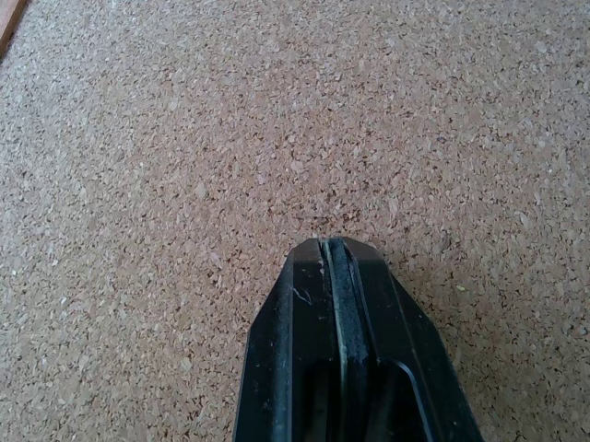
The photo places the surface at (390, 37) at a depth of 0.128 m.
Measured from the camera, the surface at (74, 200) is 0.129 m away.
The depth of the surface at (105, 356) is 0.108 m.
